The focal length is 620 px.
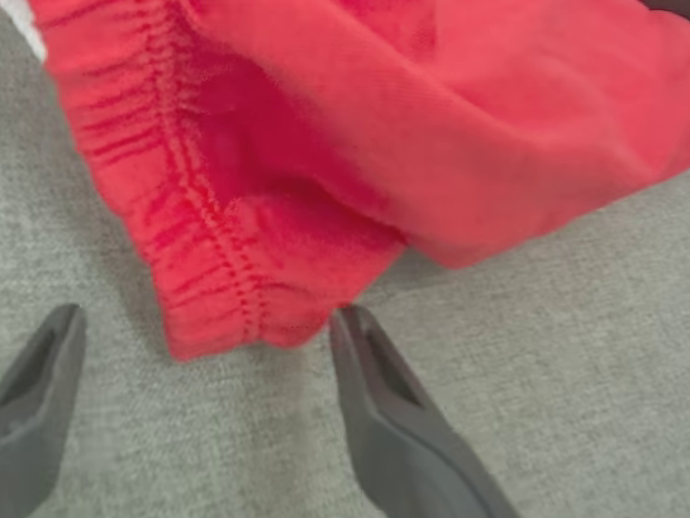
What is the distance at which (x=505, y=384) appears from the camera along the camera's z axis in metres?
0.14

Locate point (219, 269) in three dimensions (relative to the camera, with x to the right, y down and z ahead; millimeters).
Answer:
(-20, 2, 98)

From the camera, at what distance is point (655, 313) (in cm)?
17.8

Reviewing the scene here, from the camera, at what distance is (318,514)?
4.09 inches

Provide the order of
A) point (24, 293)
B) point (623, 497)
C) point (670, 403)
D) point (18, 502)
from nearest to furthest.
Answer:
point (18, 502)
point (24, 293)
point (623, 497)
point (670, 403)

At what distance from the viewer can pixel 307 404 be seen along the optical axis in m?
0.11

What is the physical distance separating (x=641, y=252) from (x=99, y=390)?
0.497 feet

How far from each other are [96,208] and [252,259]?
3.0cm

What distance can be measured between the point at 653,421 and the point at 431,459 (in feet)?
0.34

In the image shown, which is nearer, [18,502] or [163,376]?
[18,502]

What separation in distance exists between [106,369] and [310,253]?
0.04m

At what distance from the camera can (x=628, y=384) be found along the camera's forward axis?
0.16 m

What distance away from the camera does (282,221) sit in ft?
0.34

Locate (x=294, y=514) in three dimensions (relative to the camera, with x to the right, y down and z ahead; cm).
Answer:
(-0.8, 4.2, 10.1)

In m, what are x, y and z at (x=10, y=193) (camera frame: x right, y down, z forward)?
(-0.057, -0.011, 0.096)

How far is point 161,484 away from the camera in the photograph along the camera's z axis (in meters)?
0.09

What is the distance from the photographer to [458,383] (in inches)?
5.22

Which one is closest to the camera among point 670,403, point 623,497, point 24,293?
point 24,293

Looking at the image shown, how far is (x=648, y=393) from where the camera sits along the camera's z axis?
163 mm

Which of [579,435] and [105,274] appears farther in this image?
[579,435]

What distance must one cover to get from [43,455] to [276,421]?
0.04 metres

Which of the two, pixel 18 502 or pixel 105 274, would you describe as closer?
pixel 18 502

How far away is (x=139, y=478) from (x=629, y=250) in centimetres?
14.5
